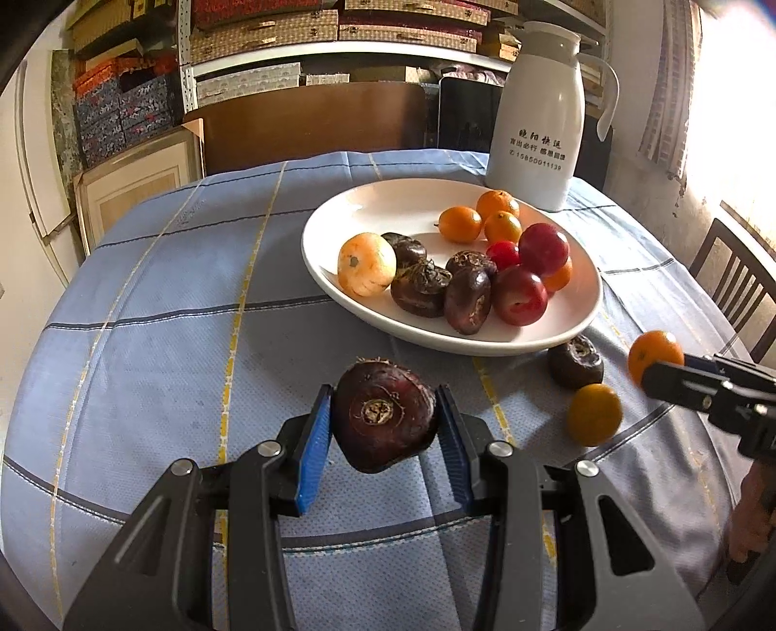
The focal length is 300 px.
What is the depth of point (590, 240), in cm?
32.7
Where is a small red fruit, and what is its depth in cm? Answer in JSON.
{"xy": [502, 253], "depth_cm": 22.3}
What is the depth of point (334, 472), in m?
0.134
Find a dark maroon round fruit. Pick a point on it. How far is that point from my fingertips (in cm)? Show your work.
Where the fingertips would meet: pixel (382, 397), depth: about 13.1 cm
Dark maroon round fruit: pixel (383, 419), depth: about 10.2 cm
Ahead = object depth - fingertip depth = 10.2 - 13.1 = -2.9 cm
Right of the fingertips: about 0.0 cm
Down from the fingertips: about 0.1 cm
Straight-line distance = sqrt(ahead^2 + right^2 + down^2) = sqrt((-2.9)^2 + 0.0^2 + 0.1^2) = 2.9 cm
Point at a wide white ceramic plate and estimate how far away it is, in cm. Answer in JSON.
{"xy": [408, 207], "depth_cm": 31.3}
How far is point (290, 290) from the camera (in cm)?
22.9
